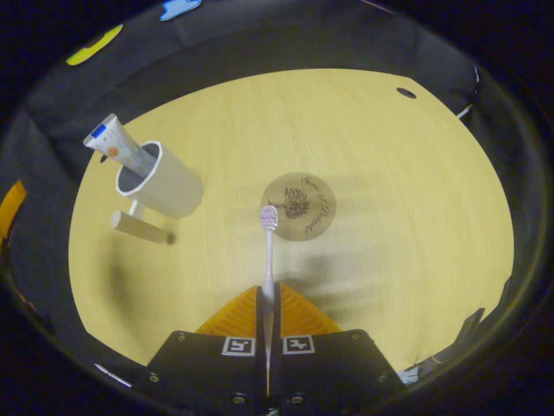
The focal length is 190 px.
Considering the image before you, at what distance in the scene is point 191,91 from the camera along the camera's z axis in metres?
0.378

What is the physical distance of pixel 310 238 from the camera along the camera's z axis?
200 mm

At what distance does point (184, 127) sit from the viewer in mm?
311

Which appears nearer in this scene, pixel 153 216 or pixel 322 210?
pixel 322 210

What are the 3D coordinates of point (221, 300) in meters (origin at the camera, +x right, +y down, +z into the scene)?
(-0.064, 0.123, 0.186)

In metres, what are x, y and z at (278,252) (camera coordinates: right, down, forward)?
(0.002, 0.056, 0.201)

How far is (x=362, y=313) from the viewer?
16.0 cm

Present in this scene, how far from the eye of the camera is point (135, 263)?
21.5 cm

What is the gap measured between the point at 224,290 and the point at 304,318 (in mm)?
128

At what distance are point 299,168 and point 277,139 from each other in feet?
0.226

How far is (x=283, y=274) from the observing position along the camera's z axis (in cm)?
19.0

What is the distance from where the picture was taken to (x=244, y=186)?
23.7 cm

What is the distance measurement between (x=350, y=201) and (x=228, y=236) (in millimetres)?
155

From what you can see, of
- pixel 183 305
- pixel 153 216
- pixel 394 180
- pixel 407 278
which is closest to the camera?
pixel 407 278

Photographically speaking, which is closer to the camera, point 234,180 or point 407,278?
point 407,278

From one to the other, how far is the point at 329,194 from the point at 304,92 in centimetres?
25.8

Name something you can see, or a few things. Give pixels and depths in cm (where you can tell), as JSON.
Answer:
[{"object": "white cup", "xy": [169, 188], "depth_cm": 17.5}, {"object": "round cork coaster", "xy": [305, 205], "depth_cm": 21.5}, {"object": "wooden handle", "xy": [138, 226], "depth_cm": 15.8}, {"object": "toothpaste tube", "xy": [115, 144]}, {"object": "pale toothbrush", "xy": [268, 254]}, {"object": "pale wooden table", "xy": [389, 173], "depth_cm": 21.6}]

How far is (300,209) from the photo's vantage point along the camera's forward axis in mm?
214
